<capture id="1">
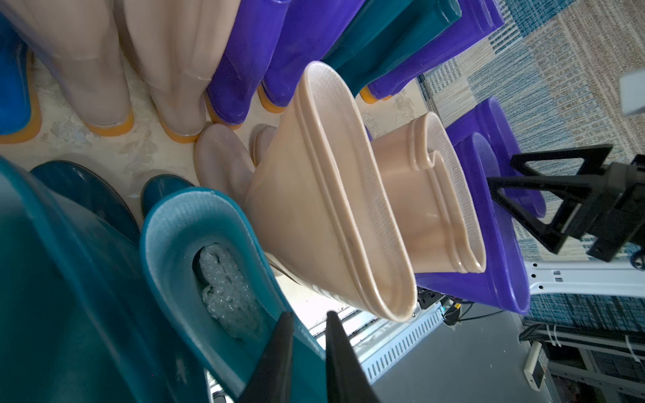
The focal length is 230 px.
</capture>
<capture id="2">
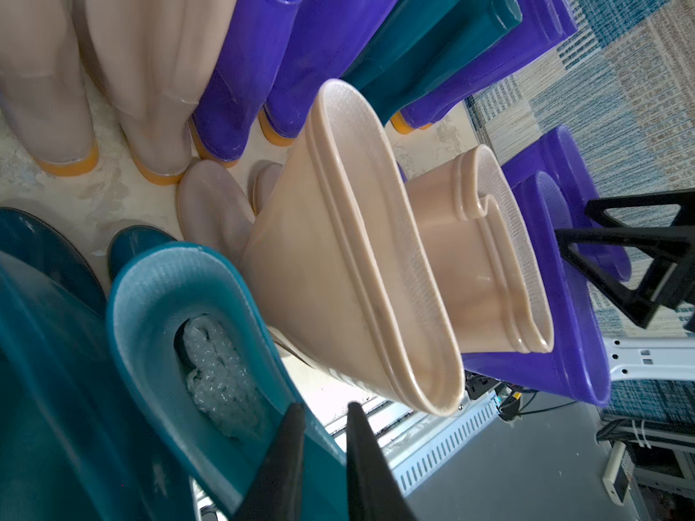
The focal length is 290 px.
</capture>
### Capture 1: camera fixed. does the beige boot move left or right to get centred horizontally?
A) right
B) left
B)

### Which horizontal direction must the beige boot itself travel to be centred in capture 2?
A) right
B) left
B)

